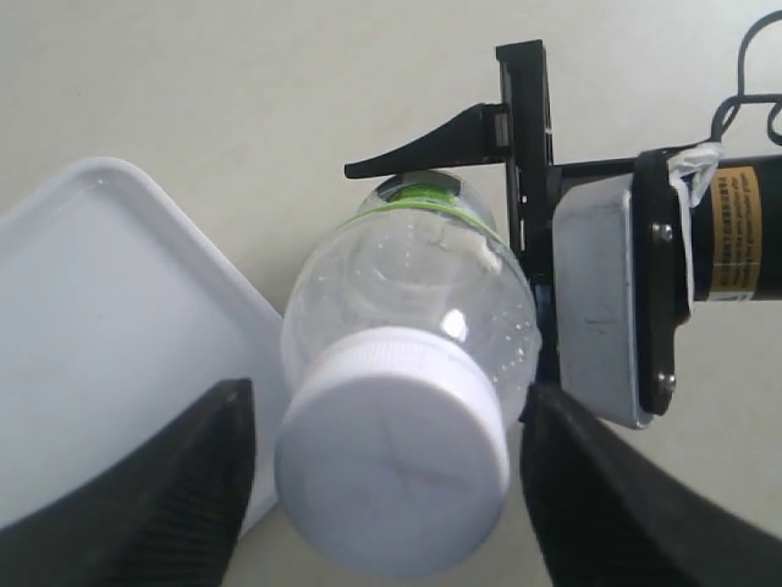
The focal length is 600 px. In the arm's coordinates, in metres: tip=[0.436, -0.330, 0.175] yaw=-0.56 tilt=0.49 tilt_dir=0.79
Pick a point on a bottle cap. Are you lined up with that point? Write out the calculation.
Bottle cap: pixel (391, 473)
Spot straight below the gripper: (397, 426)
Error right in the picture ≈ -0.005 m
Error up in the picture ≈ -0.003 m
Picture right, in the arm's axes = (cos(yaw), sin(yaw)) = (cos(-0.56), sin(-0.56)) = (0.847, -0.531)
Picture up, in the arm's axes = (-sin(yaw), cos(yaw)) = (0.531, 0.847)
Move = error right × picture right + error up × picture up = -0.005 × (0.847, -0.531) + (-0.003) × (0.531, 0.847) = (-0.006, 0.000) m
Goal = tip + move = (0.436, -0.330) + (-0.006, 0.000) = (0.430, -0.330) m
Distance to move = √((-0.006)² + 0.000²) = 0.006 m
Lined up (within 0.02 m)? 0.006 < 0.02, so yes
